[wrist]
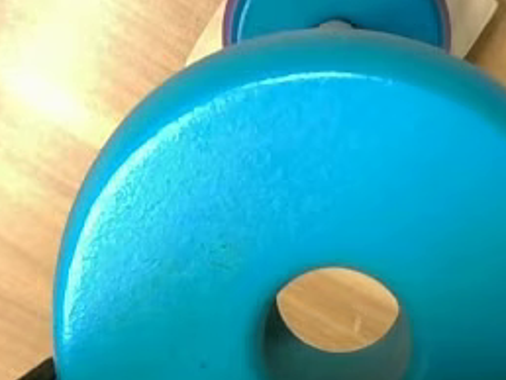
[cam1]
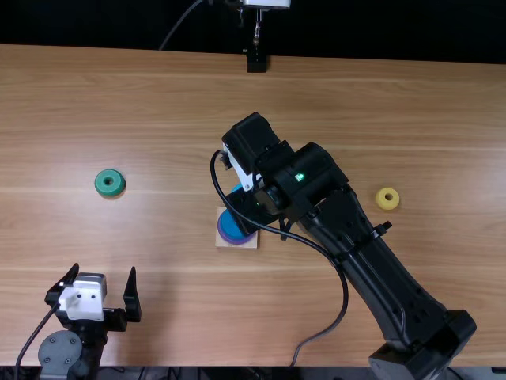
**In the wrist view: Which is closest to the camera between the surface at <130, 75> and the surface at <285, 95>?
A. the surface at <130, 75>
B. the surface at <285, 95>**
B.

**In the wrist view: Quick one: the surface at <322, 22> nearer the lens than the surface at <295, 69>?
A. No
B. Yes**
A.

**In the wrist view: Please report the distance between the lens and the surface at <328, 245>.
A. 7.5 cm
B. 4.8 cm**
A.

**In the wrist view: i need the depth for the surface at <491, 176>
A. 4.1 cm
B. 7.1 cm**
B.

